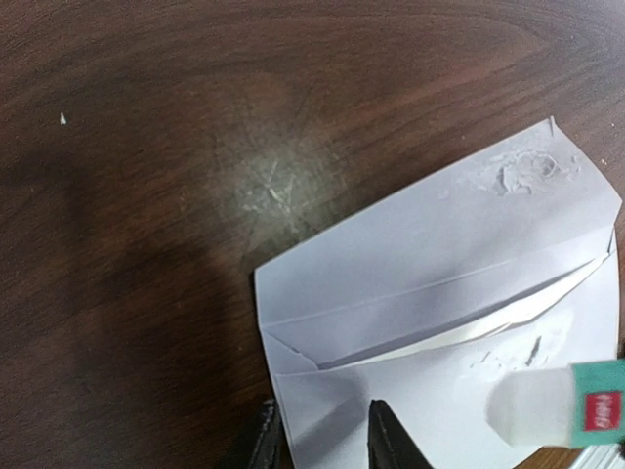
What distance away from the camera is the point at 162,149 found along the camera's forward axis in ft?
0.290

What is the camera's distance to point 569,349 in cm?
13.4

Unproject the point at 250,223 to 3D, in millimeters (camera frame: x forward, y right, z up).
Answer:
(95, -21, 6)

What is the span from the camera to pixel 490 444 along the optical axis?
0.118m

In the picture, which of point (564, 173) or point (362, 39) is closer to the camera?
point (362, 39)

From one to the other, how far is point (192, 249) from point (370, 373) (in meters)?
0.069

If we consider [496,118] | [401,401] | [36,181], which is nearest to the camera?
[36,181]

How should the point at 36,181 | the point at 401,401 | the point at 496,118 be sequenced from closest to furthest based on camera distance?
the point at 36,181
the point at 401,401
the point at 496,118

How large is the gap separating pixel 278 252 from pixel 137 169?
0.165 ft

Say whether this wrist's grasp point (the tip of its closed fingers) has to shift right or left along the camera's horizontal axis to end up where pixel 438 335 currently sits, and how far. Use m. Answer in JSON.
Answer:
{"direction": "right", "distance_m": 0.041}

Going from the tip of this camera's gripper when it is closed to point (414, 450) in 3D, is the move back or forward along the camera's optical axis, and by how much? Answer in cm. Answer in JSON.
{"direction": "back", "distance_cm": 3.0}

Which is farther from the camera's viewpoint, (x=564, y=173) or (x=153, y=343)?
(x=564, y=173)

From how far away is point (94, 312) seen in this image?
8.1cm

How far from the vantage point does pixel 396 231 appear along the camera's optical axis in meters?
0.107

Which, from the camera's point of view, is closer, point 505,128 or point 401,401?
point 401,401

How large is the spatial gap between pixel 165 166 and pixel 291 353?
6.8 cm

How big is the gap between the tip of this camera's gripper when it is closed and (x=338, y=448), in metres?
0.019

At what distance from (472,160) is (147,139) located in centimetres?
11.7

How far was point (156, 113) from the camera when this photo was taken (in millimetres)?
88

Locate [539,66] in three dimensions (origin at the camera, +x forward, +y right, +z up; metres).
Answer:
(0.142, 0.126, 0.102)

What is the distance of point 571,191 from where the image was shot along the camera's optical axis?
13.7cm

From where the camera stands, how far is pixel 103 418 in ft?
0.260

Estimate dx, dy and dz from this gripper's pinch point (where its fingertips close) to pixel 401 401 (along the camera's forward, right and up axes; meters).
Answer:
(0.013, 0.028, -0.003)

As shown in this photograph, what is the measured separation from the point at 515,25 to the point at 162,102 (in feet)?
0.618

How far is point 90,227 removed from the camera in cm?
8.2

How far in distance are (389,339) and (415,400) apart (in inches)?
1.10

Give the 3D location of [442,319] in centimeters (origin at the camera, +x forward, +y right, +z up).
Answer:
(11.1, 4.4, -2.7)
